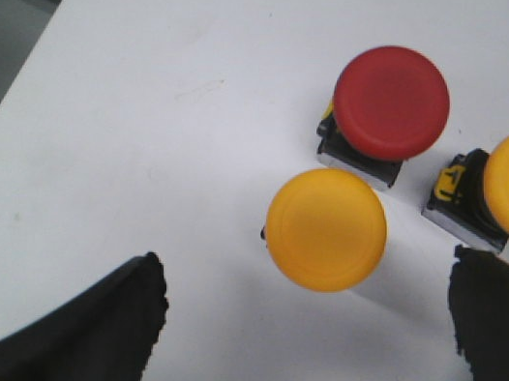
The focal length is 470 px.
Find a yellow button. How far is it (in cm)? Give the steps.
Position in the image: (326, 229)
Endpoints: (265, 230), (386, 230)
Size in pixels = 386 - 265 = 121 px
Physical size ≈ 3.8 cm
Depth = focal length · physical size / size in pixels = 470 · 3.8 / 121 = 14.8 cm
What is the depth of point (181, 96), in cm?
23.1
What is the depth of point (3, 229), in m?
0.219
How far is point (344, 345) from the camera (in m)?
0.213
